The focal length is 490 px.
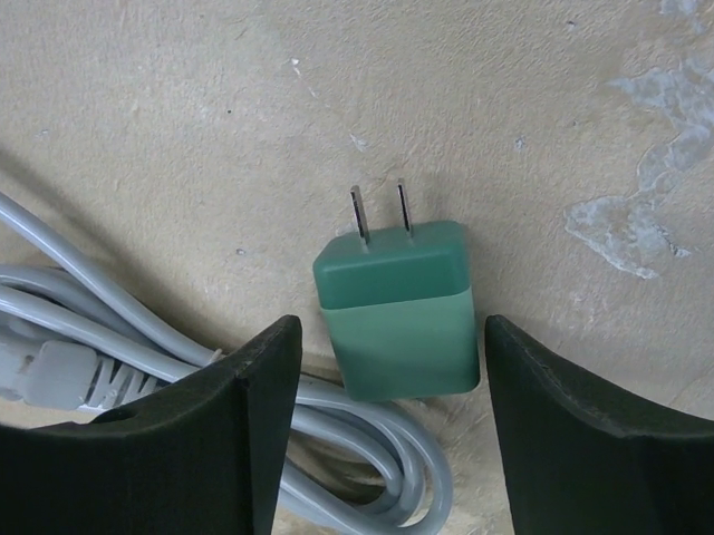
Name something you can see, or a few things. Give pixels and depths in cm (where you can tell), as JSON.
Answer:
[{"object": "coiled grey cable", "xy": [50, 336]}, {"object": "green two-prong plug", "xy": [398, 307], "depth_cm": 12.4}]

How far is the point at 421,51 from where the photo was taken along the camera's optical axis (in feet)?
0.428

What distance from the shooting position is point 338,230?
0.152 m

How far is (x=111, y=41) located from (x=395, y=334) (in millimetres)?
118

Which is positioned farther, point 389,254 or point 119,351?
point 119,351

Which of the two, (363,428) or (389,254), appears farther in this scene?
(363,428)

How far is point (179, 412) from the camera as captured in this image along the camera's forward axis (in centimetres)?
7.7

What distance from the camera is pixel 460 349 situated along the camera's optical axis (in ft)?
0.418

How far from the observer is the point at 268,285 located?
0.534 ft

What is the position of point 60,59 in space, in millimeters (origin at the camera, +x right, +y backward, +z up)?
(-88, -152, 62)

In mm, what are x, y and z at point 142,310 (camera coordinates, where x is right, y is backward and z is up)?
(-68, -160, -14)

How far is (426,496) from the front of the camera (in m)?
0.170

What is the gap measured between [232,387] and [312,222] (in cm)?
7.1

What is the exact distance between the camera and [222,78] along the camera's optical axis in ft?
0.472

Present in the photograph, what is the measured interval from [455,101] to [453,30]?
1.8 cm

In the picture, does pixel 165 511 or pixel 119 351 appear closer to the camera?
pixel 165 511

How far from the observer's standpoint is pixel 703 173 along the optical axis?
125 mm

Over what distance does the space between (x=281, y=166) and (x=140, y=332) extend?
0.070m
